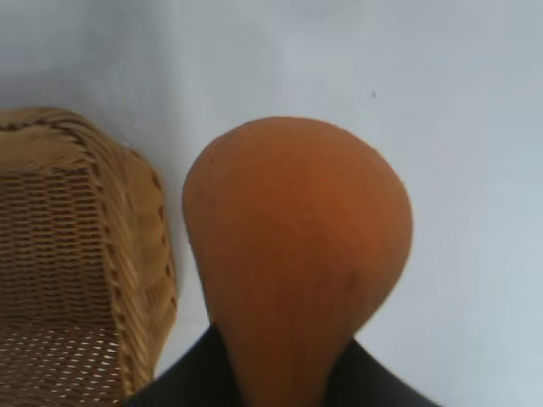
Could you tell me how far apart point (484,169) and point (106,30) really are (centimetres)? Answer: Straight line: 26.8 centimetres.
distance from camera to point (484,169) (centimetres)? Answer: About 26.2 centimetres from the camera.
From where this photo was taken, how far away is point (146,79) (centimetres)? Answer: It's roughly 30.8 centimetres from the lens.
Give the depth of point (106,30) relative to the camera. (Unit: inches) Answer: 12.2 inches.
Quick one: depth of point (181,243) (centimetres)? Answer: It's about 31.9 centimetres away.
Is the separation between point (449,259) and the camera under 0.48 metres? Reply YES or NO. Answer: YES
